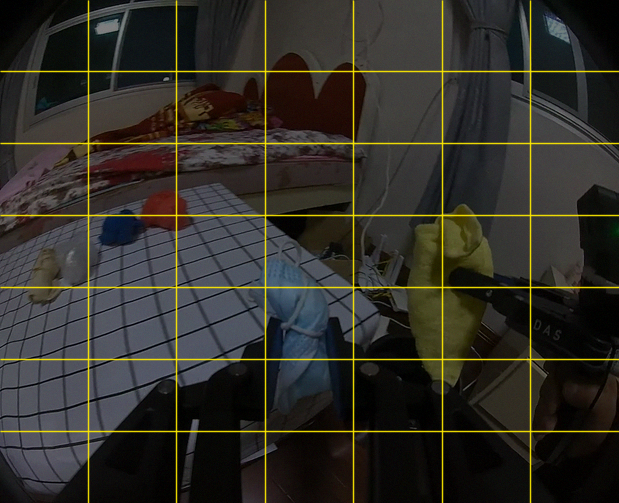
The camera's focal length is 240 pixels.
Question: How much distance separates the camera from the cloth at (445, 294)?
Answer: Around 16.6 cm.

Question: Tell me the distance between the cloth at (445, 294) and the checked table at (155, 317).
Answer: It comes to 27.7 cm.

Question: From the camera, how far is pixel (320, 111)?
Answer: Around 105.9 cm.

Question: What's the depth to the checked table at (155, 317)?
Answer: It's 21.1 cm away.

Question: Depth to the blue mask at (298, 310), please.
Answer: Approximately 10.7 cm.

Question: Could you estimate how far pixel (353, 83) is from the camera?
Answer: 85.1 cm.

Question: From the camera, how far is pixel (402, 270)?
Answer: 103.1 cm.

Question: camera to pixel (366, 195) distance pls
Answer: Somewhere near 108.5 cm.

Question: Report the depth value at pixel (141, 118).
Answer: Maybe 126.8 cm.

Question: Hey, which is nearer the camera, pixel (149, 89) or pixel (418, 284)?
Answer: Pixel (418, 284) is in front.

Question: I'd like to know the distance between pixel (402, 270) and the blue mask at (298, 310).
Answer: About 103.4 cm, straight-line.

